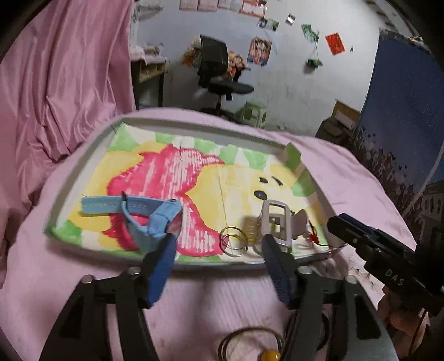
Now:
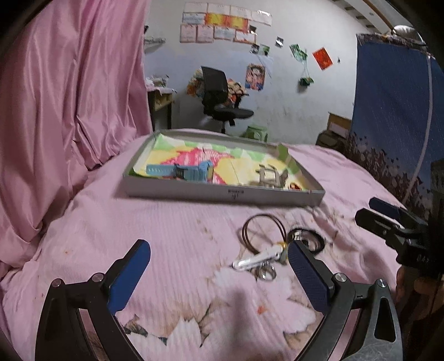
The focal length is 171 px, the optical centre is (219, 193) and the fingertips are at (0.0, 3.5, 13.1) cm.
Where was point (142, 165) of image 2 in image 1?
[82, 191]
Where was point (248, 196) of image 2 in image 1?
[237, 268]
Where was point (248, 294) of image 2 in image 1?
out of view
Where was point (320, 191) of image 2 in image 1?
[341, 244]
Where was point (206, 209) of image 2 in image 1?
[166, 298]
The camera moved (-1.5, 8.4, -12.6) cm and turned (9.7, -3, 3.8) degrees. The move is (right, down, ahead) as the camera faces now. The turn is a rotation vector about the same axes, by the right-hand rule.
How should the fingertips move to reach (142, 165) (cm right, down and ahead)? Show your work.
Match in image 1: (82, 191)
Lens distortion: noticeable, but triangulation still works here
With the camera's turn undone = (82, 191) rotated by (-9.7, 3, -3.8) degrees = (95, 228)
Parallax in y = 228 - 165 = 63 px
Pixels from centre = 228 - 193 = 35 px
Depth = (focal length × move down - pixels from centre × move ahead) / parallax = (171 × 8.4 - 35 × (-12.6)) / 63 = (1436.4 - (-441)) / 63 = 1877.4 / 63 = 29.8 cm
Right of the camera ≈ -14.6 cm
Down from the camera ≈ -5.3 cm
From the fingertips = (right, down, depth) - fingertips = (-14.6, -5.3, 29.8) - (0.0, 3.5, 13.1) = (-14.6, -8.8, 16.7) cm
Between the fingers? no
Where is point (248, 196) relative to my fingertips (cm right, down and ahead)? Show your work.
Match in image 1: (237, 268)
Lens distortion: small
With the camera's turn undone = (237, 268) rotated by (-9.7, 3, -3.8) degrees = (255, 305)
Parallax in y = 305 - 196 = 109 px
Pixels from centre = 305 - 193 = 112 px
Depth = (focal length × move down - pixels from centre × move ahead) / parallax = (171 × 8.4 - 112 × (-12.6)) / 109 = (1436.4 - (-1411.2)) / 109 = 2847.6 / 109 = 26.1 cm
Right of the camera = (x - centre x) × depth / focal length = (248 - 219) × 26.1 / 171 = 4.4 cm
Down from the camera = (y - centre y) × depth / focal length = (196 - 193) × 26.1 / 171 = 0.5 cm
From the fingertips = (right, down, depth) - fingertips = (4.4, 0.5, 26.1) - (0.0, 3.5, 13.1) = (4.4, -3.0, 13.0) cm
Between the fingers? no
